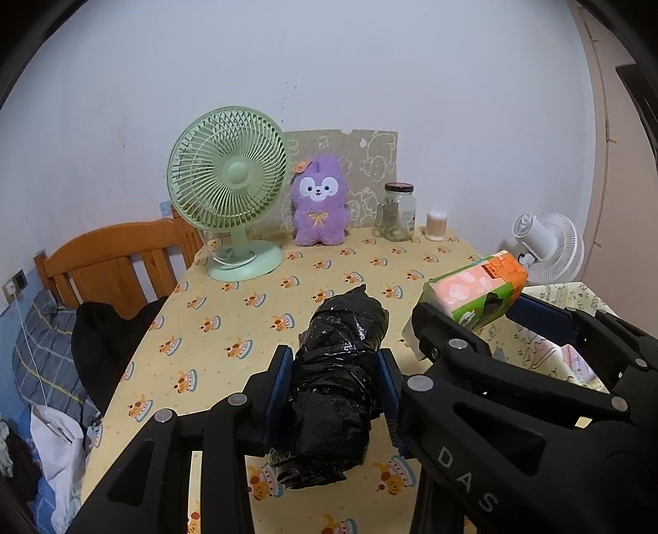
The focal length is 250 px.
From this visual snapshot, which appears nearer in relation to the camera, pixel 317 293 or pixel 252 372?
pixel 252 372

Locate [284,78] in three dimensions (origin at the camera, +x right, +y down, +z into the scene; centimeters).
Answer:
(-11.9, -52.3, 46.6)

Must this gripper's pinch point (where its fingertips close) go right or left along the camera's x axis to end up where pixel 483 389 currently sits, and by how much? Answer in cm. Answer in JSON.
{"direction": "right", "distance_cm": 4.7}

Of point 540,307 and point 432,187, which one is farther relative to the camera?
point 432,187

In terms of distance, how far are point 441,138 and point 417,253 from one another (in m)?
0.371

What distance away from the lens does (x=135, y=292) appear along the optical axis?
0.691m

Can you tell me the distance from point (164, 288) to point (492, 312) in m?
0.857

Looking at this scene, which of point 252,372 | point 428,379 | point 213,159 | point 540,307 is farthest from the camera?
point 213,159

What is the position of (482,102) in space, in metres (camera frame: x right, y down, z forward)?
(0.461, -0.567, 0.516)

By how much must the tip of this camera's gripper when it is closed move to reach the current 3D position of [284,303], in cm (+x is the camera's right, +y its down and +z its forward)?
(-7.7, -0.8, 27.6)

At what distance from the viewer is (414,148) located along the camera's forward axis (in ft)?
1.967

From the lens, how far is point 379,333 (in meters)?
0.121

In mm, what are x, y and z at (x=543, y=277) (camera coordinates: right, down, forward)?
(674, -32, 602)

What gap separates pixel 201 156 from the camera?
12.13 inches

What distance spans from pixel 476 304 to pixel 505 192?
849 millimetres

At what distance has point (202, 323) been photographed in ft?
1.194

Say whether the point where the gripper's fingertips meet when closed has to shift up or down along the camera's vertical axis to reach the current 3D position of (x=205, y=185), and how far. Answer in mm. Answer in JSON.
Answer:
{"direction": "up", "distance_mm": 189}

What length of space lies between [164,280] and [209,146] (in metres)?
0.547

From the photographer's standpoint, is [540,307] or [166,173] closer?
[540,307]

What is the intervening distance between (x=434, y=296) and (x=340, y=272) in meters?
0.380

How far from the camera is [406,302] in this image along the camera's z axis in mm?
397

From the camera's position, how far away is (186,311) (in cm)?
39.1

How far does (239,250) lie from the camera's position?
0.512m

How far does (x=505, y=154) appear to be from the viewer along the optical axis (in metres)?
0.607

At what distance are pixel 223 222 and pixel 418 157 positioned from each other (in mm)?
543

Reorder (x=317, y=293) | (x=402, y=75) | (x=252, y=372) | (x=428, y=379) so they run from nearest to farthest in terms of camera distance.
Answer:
(x=428, y=379), (x=252, y=372), (x=317, y=293), (x=402, y=75)

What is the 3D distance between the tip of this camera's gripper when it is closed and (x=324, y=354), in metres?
0.027
